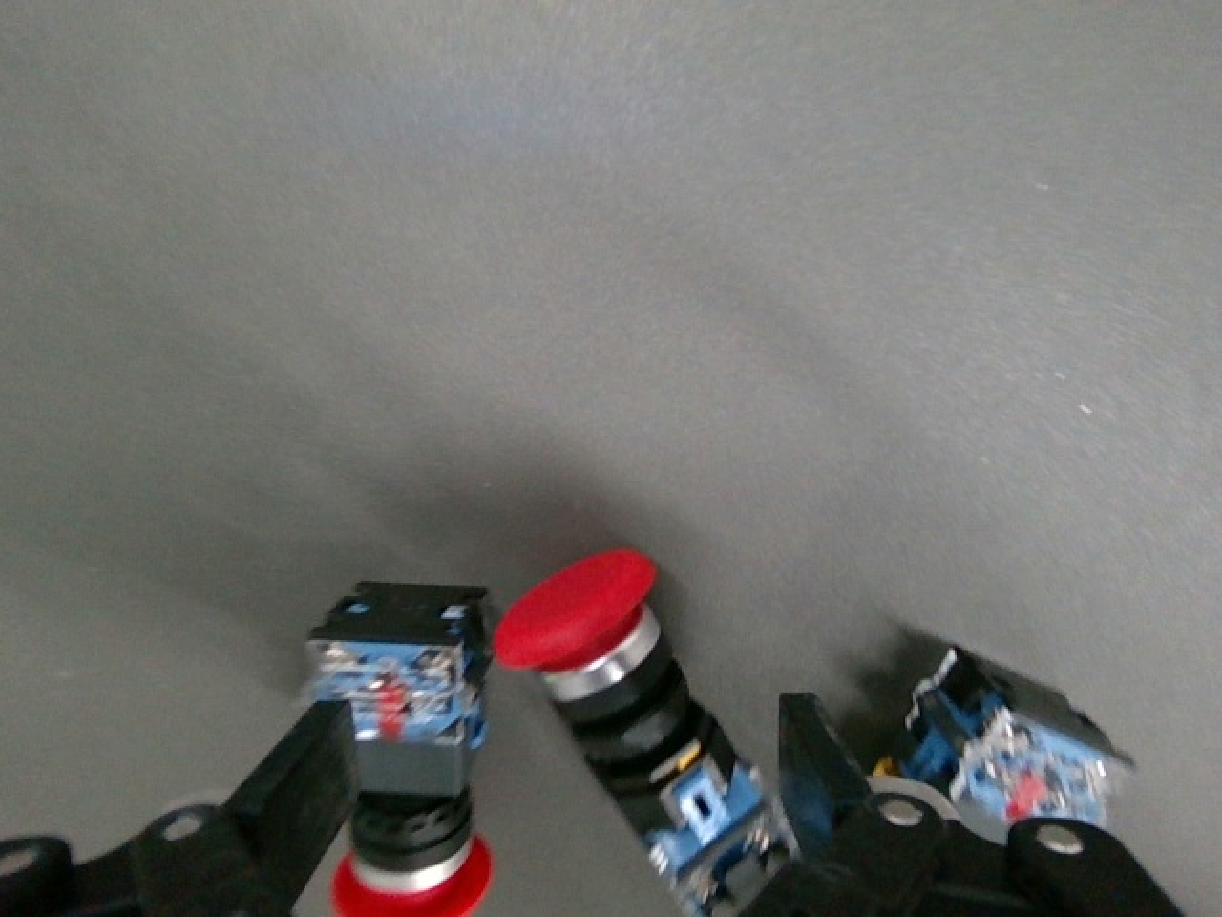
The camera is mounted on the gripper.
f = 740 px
1. Looking at this picture, how long is the red button at x=583, y=610? Tell me briefly.
3.7 centimeters end to end.
